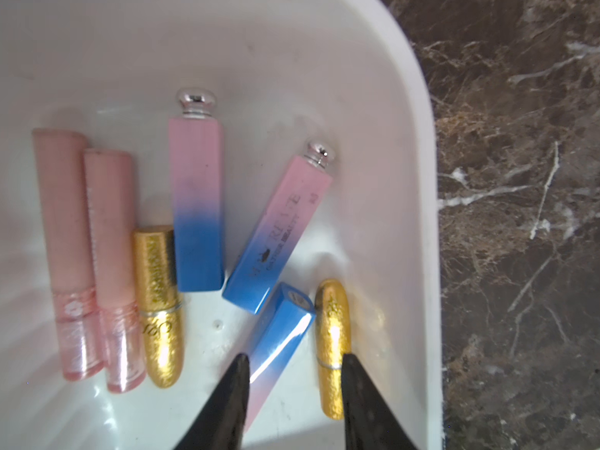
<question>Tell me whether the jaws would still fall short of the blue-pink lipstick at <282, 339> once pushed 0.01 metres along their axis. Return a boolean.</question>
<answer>True</answer>
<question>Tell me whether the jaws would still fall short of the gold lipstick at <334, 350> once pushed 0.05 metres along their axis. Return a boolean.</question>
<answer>False</answer>
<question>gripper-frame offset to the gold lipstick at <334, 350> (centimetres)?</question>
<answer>1.9 centimetres to the right; 2.6 centimetres down; 2.7 centimetres forward.</answer>
